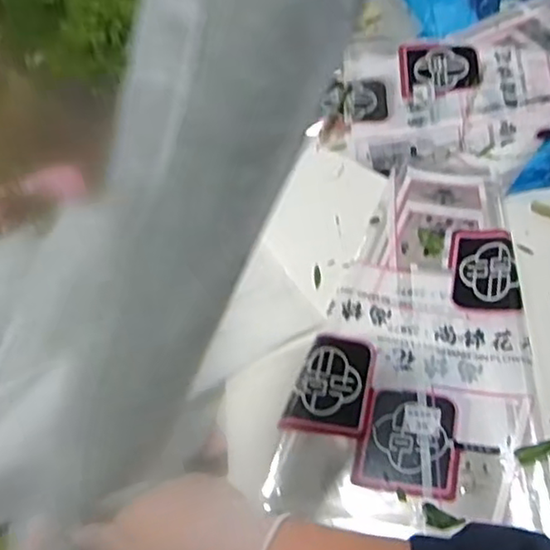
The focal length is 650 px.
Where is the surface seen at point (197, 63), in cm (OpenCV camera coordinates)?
(-3.9, -11.5, 39.6)

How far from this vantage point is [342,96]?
1087mm

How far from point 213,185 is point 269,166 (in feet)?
0.121

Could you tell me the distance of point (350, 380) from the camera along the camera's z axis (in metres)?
0.793

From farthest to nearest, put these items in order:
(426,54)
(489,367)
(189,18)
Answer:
(426,54) > (489,367) > (189,18)

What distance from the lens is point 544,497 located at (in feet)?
2.201

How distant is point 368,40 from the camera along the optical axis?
3.781 ft

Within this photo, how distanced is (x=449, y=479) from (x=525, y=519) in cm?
9.7

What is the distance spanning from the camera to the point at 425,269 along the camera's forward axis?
87.6 cm

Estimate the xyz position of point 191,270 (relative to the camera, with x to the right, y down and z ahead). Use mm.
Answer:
(-47, -1, 405)

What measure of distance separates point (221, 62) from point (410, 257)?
54.0 centimetres

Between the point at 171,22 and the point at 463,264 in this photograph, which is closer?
the point at 171,22

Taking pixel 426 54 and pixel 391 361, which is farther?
pixel 426 54

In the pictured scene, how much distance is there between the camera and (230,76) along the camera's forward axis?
402mm

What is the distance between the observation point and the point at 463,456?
721 millimetres

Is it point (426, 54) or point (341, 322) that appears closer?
point (341, 322)

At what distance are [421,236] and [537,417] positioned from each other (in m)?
0.305

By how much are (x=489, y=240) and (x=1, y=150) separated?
102.4cm

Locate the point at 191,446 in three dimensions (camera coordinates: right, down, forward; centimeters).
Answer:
(-10.4, 21.8, 83.2)

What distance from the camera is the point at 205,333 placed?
417mm

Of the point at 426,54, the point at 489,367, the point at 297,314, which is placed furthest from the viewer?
the point at 426,54

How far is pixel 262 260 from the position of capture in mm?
905

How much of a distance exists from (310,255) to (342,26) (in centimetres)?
48.9
